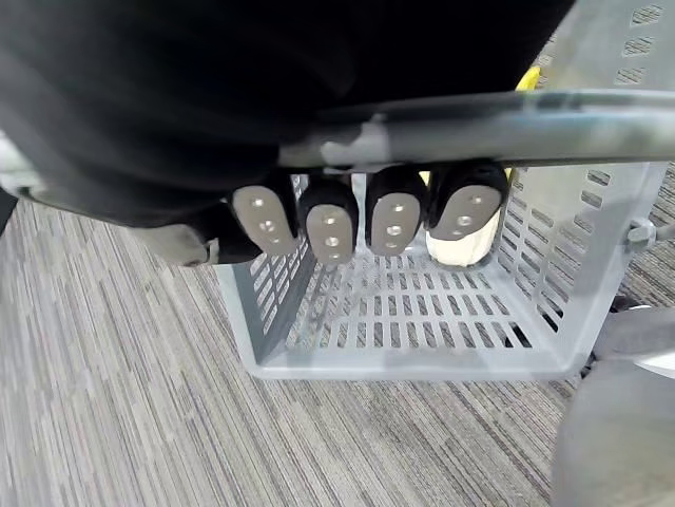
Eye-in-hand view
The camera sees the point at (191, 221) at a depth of 8.1 centimeters.
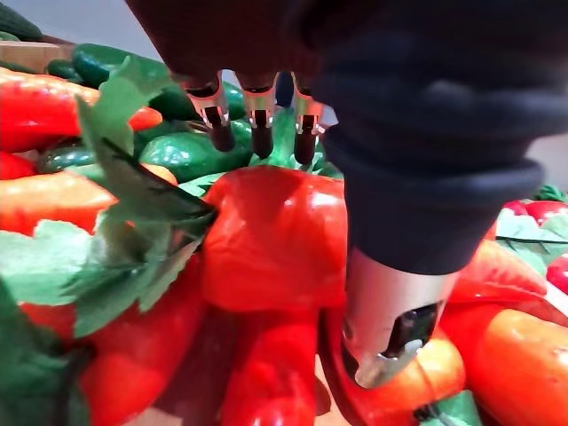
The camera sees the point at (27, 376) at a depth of 6.4 centimeters.
